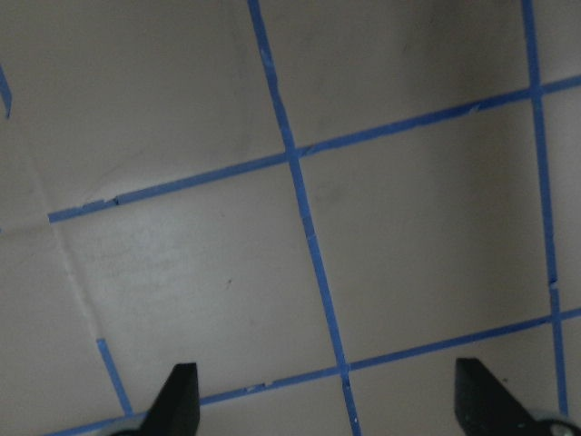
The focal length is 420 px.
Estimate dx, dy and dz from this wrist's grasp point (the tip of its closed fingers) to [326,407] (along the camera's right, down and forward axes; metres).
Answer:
(0.027, 0.158, 0.321)

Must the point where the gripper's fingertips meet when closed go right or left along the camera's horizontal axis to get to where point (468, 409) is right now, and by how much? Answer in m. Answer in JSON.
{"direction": "right", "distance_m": 0.044}

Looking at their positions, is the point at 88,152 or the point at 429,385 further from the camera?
the point at 429,385

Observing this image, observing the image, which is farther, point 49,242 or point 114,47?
point 49,242

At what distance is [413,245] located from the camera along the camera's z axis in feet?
1.428

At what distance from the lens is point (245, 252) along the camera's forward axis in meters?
0.434

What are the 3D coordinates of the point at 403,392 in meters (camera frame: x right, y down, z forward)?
(0.126, 0.198, 0.478)

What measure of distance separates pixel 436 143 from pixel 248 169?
0.184 metres

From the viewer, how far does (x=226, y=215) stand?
424 mm

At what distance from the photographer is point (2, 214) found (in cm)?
41.9

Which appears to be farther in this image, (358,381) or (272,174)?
(358,381)

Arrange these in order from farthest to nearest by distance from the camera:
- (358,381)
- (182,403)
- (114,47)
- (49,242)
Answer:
(358,381)
(49,242)
(114,47)
(182,403)

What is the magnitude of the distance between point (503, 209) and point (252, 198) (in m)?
0.253

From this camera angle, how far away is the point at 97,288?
0.440 meters

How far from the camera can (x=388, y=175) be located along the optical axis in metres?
0.416

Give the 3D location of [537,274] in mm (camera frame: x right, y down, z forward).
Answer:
(260, 60, 446)

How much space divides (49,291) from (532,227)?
0.504 meters

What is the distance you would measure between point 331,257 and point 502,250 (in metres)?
0.178

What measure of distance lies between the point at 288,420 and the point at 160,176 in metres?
0.308

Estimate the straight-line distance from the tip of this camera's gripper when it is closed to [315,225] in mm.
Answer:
273

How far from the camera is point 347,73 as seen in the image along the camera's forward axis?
392 millimetres

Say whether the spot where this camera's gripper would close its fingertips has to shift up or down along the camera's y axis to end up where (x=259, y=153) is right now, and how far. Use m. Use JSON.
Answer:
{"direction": "up", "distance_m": 0.121}

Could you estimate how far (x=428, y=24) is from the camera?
0.382m

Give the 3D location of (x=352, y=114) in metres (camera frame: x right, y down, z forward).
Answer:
(0.057, -0.098, 0.401)

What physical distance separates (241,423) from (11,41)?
1.490 feet

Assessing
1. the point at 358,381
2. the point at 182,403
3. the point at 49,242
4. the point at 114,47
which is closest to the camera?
the point at 182,403

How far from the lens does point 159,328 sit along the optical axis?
1.486 feet
